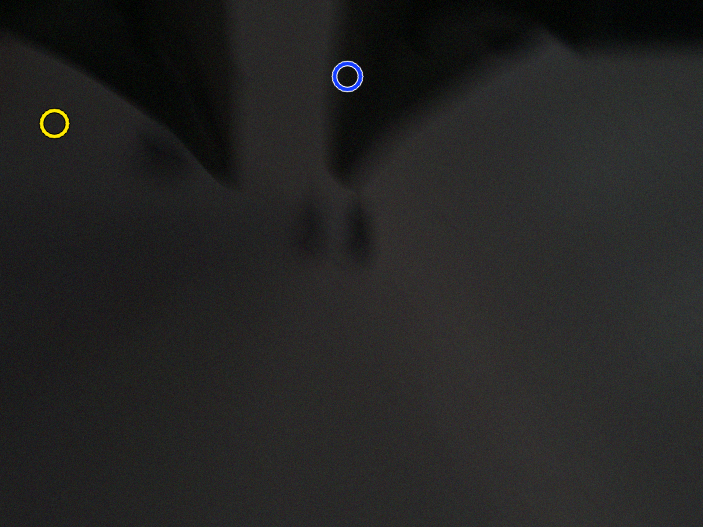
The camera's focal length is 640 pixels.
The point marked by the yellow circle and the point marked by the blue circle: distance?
93 millimeters.
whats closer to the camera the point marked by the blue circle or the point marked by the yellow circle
The point marked by the blue circle.
